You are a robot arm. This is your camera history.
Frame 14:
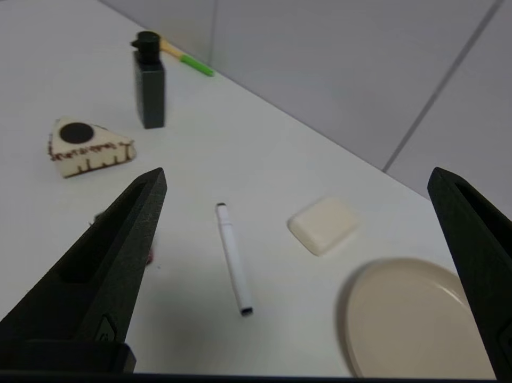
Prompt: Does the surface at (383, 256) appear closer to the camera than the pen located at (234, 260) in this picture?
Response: no

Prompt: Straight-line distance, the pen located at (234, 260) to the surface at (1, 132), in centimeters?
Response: 37.0

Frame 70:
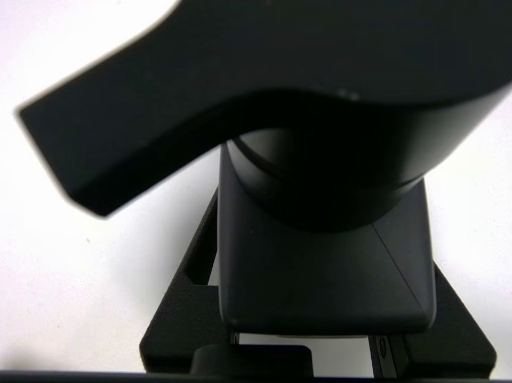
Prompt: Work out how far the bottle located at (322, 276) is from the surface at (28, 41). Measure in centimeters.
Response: 24.5

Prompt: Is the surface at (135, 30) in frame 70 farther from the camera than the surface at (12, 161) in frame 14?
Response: no

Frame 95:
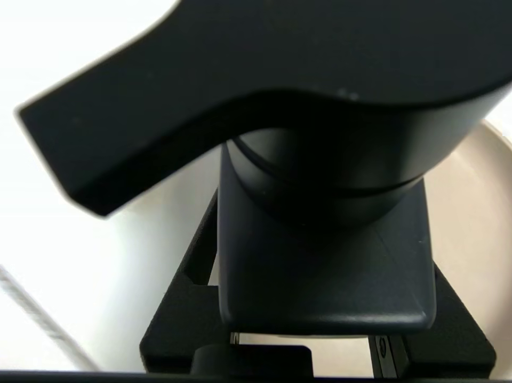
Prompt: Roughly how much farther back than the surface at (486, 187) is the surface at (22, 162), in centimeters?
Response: 4.3

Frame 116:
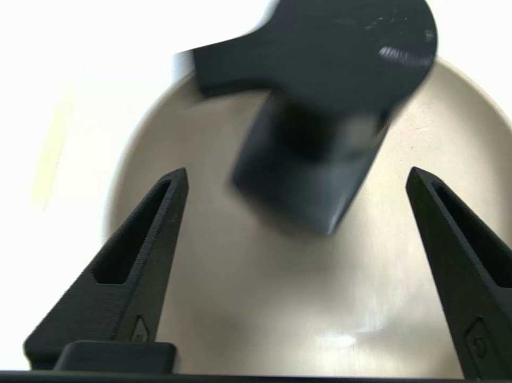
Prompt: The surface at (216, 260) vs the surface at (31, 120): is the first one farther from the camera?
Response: no

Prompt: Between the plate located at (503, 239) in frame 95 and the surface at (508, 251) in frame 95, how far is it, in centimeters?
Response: 1.0

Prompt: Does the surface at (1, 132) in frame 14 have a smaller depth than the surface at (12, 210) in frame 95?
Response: no

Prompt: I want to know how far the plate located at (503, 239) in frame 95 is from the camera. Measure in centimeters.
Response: 23.4

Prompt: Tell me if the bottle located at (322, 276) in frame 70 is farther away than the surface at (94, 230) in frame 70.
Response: no

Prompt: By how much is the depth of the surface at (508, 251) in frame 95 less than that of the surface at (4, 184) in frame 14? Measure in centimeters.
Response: 20.0

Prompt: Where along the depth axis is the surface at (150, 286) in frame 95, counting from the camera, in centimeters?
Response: 25.8

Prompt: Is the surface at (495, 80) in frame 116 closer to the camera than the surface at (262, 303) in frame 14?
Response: yes

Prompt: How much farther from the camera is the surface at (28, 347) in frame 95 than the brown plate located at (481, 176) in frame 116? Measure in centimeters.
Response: 5.4

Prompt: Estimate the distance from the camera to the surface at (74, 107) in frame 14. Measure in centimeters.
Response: 55.2

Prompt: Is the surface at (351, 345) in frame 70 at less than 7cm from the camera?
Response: no

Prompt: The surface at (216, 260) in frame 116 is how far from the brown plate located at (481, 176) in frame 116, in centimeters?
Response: 16.5

